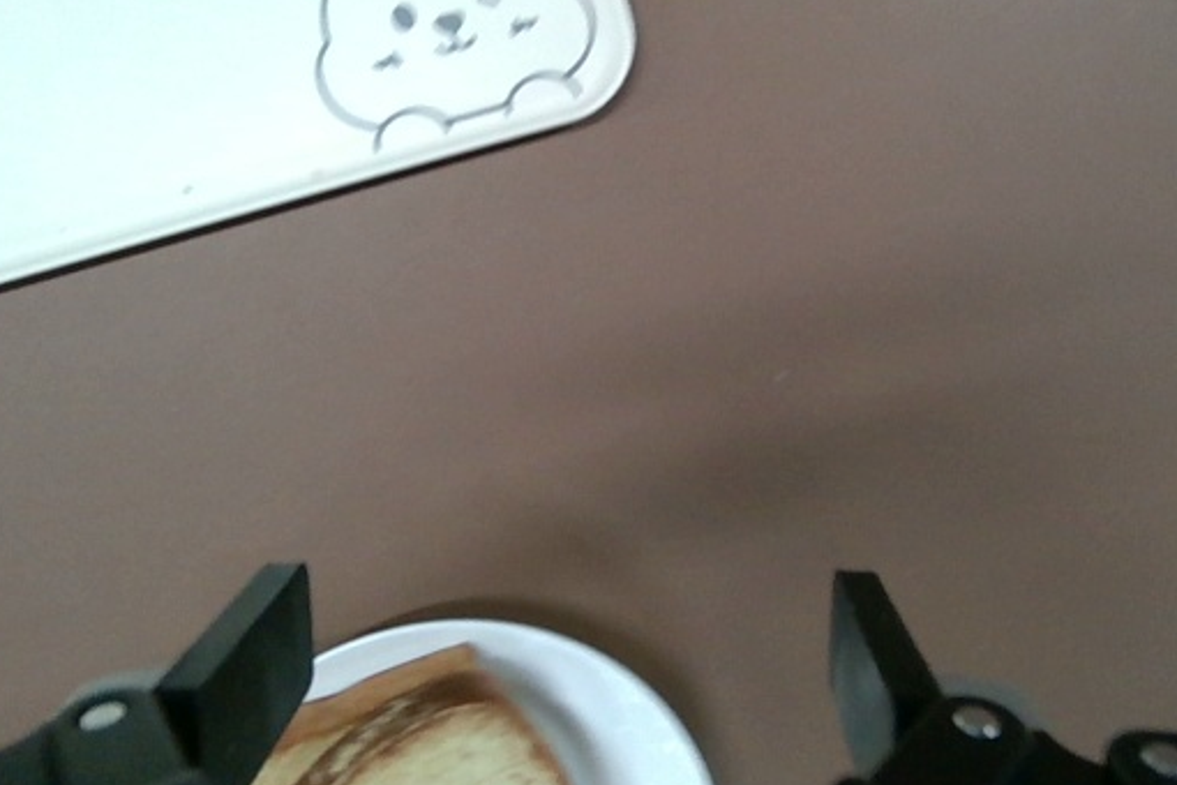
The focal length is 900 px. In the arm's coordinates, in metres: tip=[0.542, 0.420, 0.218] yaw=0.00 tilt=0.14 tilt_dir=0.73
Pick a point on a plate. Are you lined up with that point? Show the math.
Plate: at (628, 758)
Where the gripper would land: (554, 394)
Error right in the picture ~ 0.028 m
Error up in the picture ~ -0.154 m
Picture right, in the arm's axes = (cos(yaw), sin(yaw)) = (cos(0.00), sin(0.00)) = (1.000, 0.000)
Picture up, in the arm's axes = (-sin(yaw), cos(yaw)) = (0.000, 1.000)
Move = error right * picture right + error up * picture up = 0.028 * (1.000, 0.000) + (-0.154) * (0.000, 1.000) = (0.028, -0.154) m
Goal = tip + move = (0.542, 0.420) + (0.028, -0.154) = (0.570, 0.266) m
Distance to move = sqrt(0.028**2 + (-0.154)**2) = 0.157 m
Lined up (within 0.02 m)? 0.157 >= 0.02, so no
